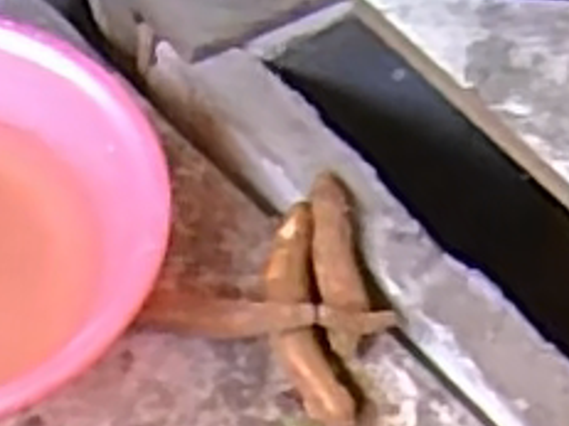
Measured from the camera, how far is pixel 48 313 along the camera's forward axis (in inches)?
44.90

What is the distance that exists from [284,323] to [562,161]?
11.95 inches

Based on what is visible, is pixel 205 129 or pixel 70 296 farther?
pixel 205 129

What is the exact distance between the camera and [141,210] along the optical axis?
1080mm

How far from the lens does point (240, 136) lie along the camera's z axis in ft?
4.290

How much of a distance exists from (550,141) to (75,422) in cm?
48.5

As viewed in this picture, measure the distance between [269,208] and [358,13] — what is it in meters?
0.231

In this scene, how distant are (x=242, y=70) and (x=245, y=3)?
93mm

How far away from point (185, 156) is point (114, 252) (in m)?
0.215

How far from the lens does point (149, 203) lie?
42.65 inches

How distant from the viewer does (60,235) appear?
45.74 inches

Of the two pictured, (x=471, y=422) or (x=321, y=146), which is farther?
(x=321, y=146)

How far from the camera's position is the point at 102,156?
115.4 centimetres

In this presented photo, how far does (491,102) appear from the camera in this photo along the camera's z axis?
129.3 centimetres

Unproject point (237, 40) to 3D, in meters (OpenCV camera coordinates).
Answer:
(-0.044, -0.165, 1.363)

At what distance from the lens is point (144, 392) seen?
1105 millimetres

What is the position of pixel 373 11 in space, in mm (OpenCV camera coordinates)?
(85, -194, 1384)

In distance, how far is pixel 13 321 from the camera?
1134 millimetres

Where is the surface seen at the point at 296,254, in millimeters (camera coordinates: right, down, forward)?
(10, 34, 1162)

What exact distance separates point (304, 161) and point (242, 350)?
0.761ft

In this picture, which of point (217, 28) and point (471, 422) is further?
point (217, 28)
